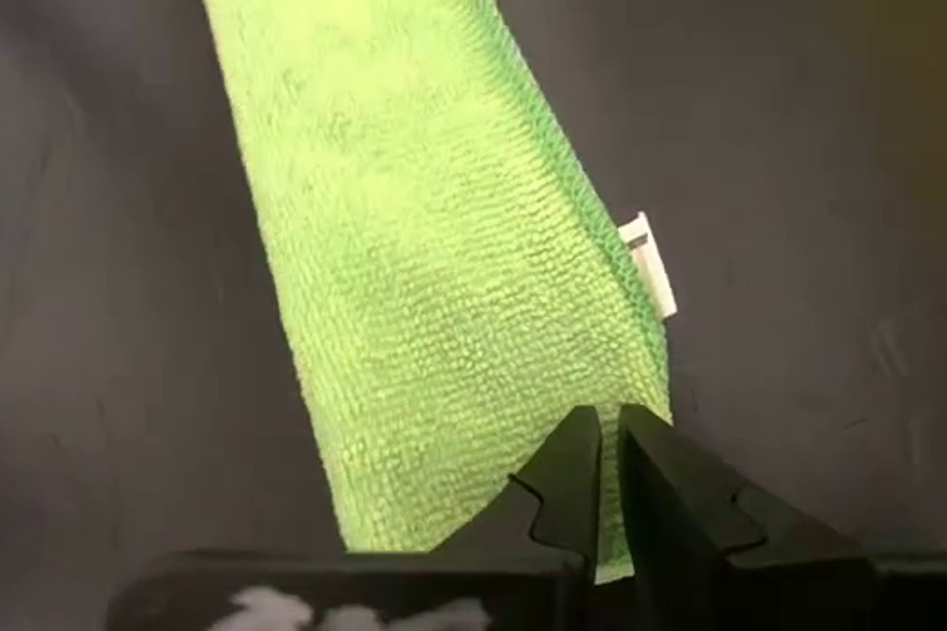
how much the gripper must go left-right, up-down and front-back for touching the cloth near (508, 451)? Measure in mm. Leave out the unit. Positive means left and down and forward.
[18, 6, 3]
